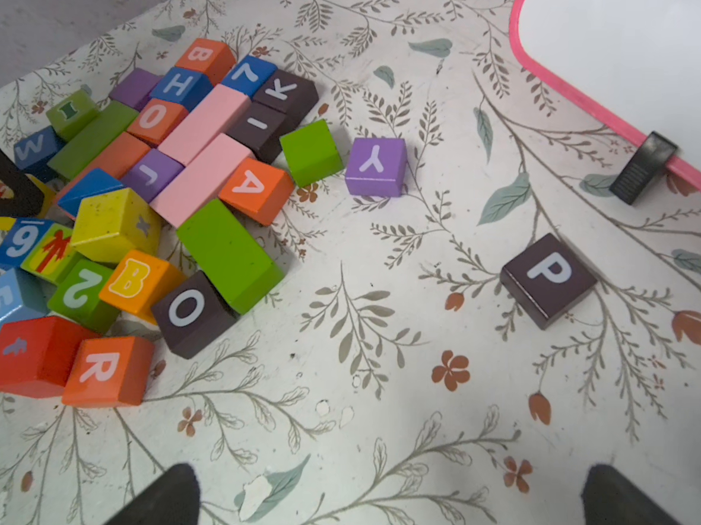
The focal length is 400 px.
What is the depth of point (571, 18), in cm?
20.3
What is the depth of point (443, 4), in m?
0.300
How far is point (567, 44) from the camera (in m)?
0.207
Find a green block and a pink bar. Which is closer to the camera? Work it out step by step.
Green block: at (237, 264), depth ≈ 20.6 cm
Pink bar: at (225, 103), depth ≈ 26.3 cm
Comparison: 20.6 < 26.3
Answer: green block
